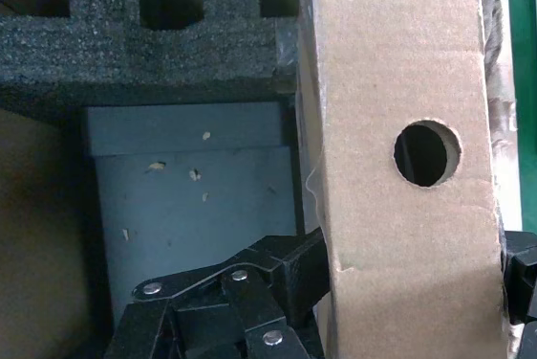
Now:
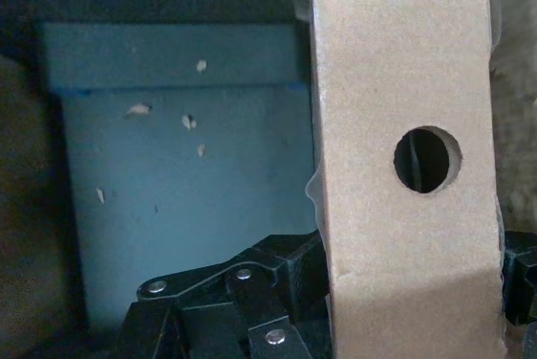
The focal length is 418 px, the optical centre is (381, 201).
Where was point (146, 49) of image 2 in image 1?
[164, 123]
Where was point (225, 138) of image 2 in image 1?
[223, 187]
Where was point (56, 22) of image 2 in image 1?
[97, 107]
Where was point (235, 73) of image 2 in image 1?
[232, 139]
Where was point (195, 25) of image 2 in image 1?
[201, 104]
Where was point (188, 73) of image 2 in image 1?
[196, 140]
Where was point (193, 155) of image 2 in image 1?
[199, 201]
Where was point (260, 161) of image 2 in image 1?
[251, 205]
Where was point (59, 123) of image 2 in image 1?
[94, 179]
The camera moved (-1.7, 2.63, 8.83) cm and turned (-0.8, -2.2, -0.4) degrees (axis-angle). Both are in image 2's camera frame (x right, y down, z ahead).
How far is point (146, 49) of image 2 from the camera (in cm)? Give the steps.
Same point in image 1: (164, 123)
Lens distortion: small
With the camera's turn undone = (164, 123) rotated by (0.8, 2.2, 0.4) degrees = (184, 117)
Parallax in y = 117 - 49 = 68 px
Pixels from centre = 117 - 201 = -84 px
Depth = (focal length * move down - pixels from centre * move ahead) / parallax = (418 * 2.63 - (-84) * 8.83) / 68 = (1099.34 - (-741.72)) / 68 = 1841.06 / 68 = 27.1 cm
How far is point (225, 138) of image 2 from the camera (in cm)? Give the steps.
Same point in image 1: (223, 187)
Lens distortion: small
With the camera's turn undone = (223, 187) rotated by (0.8, 2.2, 0.4) degrees = (241, 180)
Parallax in y = 180 - 138 = 42 px
Pixels from centre = 180 - 201 = -21 px
Depth = (focal length * move down - pixels from centre * move ahead) / parallax = (418 * 2.63 - (-21) * 8.83) / 42 = (1099.34 - (-185.43)) / 42 = 1284.77 / 42 = 30.6 cm
